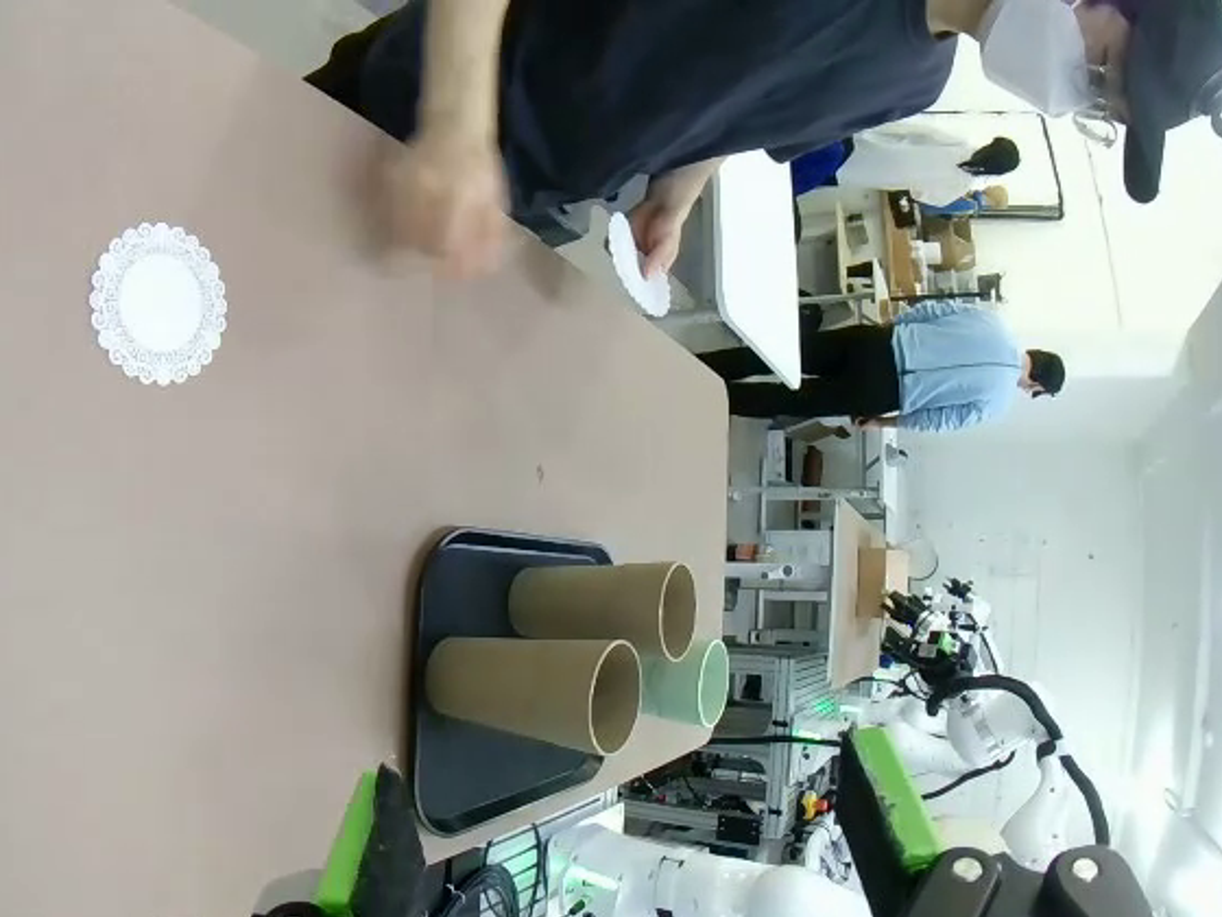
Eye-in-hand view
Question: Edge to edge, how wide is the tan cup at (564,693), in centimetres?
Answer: approx. 7.2 cm

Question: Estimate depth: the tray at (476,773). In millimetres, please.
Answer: approx. 687 mm

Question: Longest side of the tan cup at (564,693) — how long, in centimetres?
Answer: approx. 17.1 cm

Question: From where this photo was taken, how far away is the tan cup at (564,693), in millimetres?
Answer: approx. 547 mm

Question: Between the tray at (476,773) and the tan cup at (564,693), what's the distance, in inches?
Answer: approx. 7.6 in

